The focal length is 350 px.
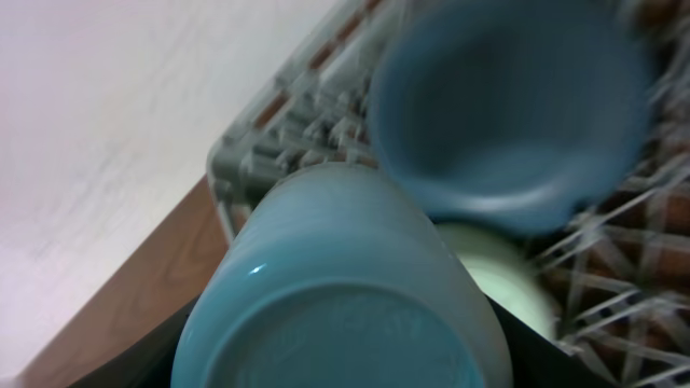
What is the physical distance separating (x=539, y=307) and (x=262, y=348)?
0.19 metres

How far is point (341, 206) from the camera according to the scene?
79mm

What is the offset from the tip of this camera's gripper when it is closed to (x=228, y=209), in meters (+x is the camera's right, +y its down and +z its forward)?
(-0.124, -0.016, 0.287)

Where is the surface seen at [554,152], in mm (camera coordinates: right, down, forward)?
(129, -24, 211)

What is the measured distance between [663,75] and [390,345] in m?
0.31

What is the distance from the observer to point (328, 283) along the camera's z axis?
0.06 metres

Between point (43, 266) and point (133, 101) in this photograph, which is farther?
point (43, 266)

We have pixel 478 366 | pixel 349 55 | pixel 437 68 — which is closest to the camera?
pixel 478 366

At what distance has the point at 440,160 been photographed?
0.25 m

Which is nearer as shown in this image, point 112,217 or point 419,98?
point 419,98

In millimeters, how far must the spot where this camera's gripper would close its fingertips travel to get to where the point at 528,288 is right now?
149

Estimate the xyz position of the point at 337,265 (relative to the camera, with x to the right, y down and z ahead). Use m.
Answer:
(-0.001, 0.013, 0.063)

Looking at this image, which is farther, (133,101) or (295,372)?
(133,101)

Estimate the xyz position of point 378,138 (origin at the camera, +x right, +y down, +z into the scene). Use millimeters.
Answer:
(30, -43, 280)

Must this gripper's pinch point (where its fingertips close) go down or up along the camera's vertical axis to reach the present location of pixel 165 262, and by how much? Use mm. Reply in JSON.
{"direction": "down", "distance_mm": 88}

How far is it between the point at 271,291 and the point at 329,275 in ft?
0.04

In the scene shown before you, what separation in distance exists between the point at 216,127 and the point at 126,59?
0.15 m

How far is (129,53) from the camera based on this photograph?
37.1cm

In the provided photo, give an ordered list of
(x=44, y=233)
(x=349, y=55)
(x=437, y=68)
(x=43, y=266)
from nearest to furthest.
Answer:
(x=437, y=68) < (x=349, y=55) < (x=44, y=233) < (x=43, y=266)

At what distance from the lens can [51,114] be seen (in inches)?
15.29

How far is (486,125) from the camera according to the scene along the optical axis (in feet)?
0.75

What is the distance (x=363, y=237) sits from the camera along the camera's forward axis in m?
0.07

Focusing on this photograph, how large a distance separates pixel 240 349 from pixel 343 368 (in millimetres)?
19

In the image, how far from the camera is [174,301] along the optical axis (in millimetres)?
578

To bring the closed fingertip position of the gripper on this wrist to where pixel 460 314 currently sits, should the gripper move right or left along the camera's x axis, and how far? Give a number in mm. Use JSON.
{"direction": "right", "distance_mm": 23}

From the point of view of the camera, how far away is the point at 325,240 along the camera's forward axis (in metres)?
0.07

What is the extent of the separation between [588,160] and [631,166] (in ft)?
0.14
